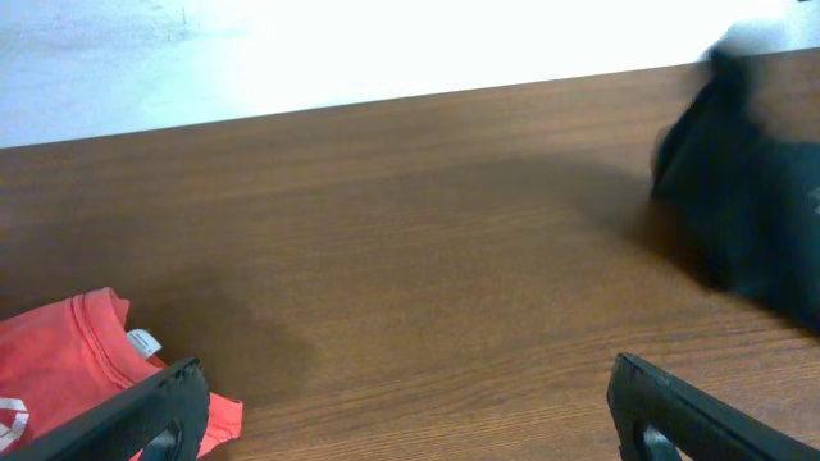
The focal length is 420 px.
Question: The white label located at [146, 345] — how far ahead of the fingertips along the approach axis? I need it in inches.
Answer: Still 6.4 in.

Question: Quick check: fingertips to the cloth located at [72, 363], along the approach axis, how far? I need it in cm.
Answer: Something like 14.5 cm.

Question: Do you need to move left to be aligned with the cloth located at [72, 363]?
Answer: yep

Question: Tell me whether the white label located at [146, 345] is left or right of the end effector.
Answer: That's left.

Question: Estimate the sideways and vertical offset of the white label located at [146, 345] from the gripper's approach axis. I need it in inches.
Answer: The gripper should go 7.6 in left and 5.3 in down.

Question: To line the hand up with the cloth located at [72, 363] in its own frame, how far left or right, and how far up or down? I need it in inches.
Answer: The in-plane displacement from the gripper axis to the cloth located at [72, 363] amounts to 9.3 in left and 5.3 in down.

